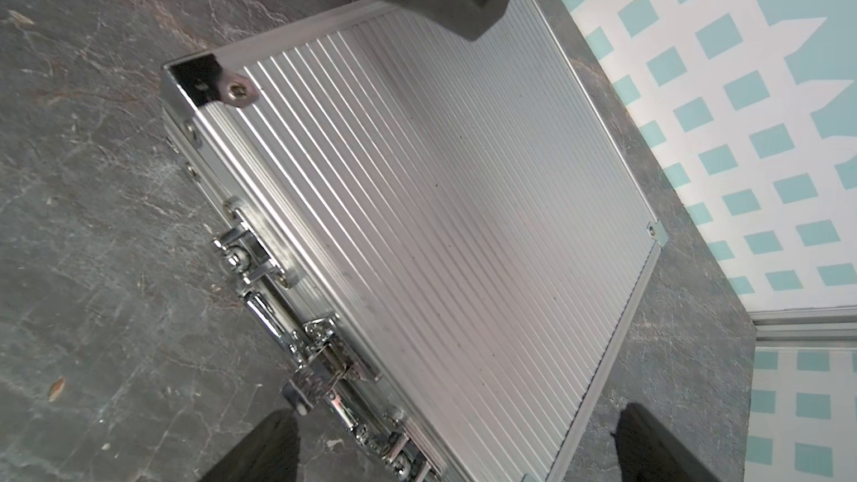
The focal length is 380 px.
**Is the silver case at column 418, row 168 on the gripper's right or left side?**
left

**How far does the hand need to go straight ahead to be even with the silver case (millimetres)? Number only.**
93

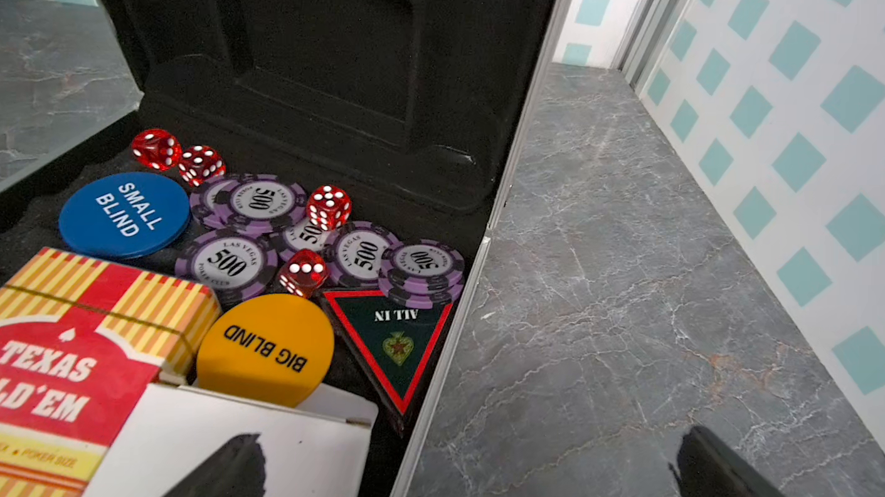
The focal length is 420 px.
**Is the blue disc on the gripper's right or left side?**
left

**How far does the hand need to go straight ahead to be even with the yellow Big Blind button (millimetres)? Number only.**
66

